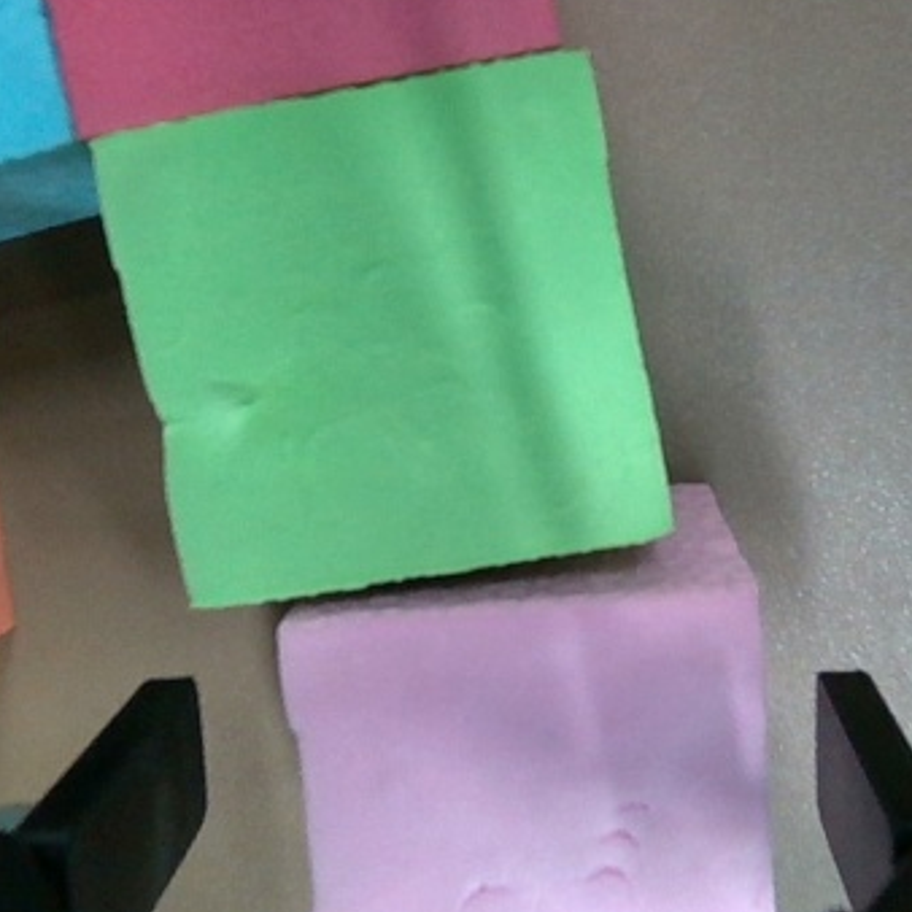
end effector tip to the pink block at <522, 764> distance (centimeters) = 4
